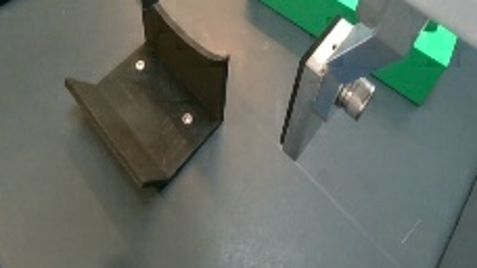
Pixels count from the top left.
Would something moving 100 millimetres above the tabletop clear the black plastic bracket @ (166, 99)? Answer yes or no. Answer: yes
